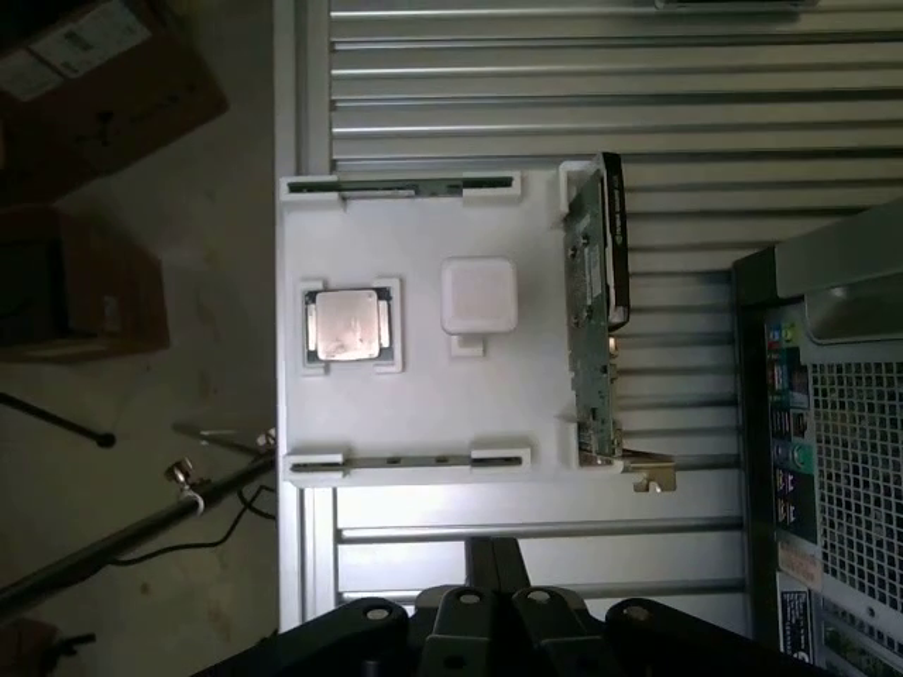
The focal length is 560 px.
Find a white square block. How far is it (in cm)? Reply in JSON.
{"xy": [479, 298], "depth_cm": 20.7}
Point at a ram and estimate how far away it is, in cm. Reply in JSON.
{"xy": [402, 184], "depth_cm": 33.2}
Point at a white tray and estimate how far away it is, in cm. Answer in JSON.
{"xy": [423, 397], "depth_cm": 34.6}
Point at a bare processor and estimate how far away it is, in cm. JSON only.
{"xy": [346, 325], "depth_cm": 33.7}
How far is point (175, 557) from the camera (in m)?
1.178
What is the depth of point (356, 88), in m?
0.367
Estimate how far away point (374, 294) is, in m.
0.337
